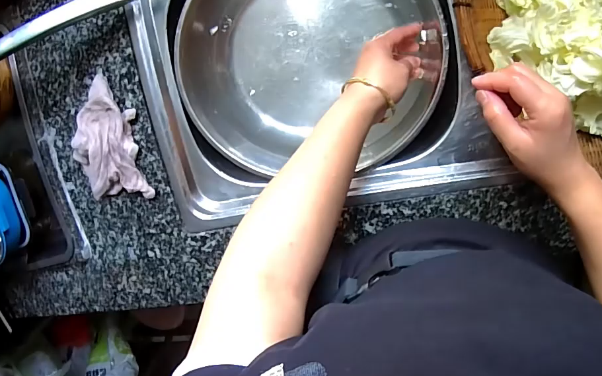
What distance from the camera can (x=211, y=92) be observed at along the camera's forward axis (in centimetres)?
52.2

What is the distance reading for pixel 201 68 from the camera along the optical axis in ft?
1.689

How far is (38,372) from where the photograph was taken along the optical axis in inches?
36.39

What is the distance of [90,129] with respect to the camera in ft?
1.524

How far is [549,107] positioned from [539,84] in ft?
0.078

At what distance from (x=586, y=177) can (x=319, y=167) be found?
23.2cm

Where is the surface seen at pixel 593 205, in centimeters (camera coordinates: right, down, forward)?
(24.0, 0.7, 27.5)

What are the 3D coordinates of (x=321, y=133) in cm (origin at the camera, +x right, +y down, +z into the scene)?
(1.9, -5.0, 37.6)

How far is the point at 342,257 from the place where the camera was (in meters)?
0.428

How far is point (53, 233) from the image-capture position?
562mm

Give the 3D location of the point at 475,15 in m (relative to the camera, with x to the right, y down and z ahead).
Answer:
(0.181, -0.194, 0.386)

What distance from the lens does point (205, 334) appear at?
0.283 m

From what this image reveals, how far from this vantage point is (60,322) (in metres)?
1.089

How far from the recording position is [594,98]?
14.33 inches
